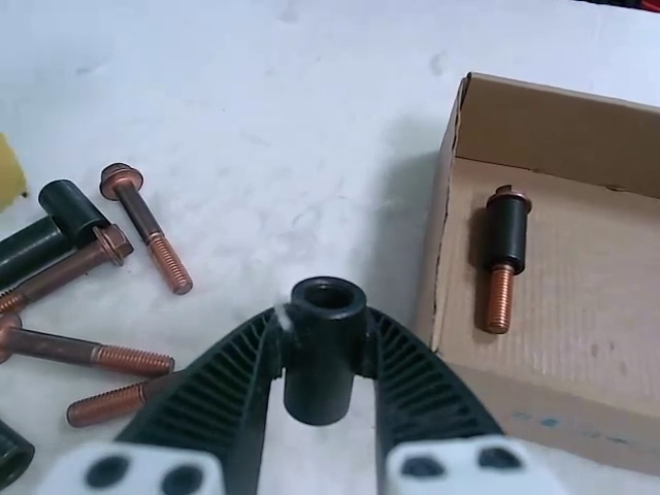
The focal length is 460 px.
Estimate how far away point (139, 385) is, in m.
0.172
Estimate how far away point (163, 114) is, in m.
0.270
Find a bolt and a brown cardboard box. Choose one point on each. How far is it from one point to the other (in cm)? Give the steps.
Bolt: at (122, 180), depth ≈ 22.9 cm
Brown cardboard box: at (569, 382), depth ≈ 19.0 cm
Gap across the image ≈ 21.8 cm
Depth gap = 22.9 - 19.0 = 3.9 cm
Distance = √(gap across the image² + depth gap²) = √(21.8² + 3.9²) = 22.1 cm
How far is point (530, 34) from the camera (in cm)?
33.6
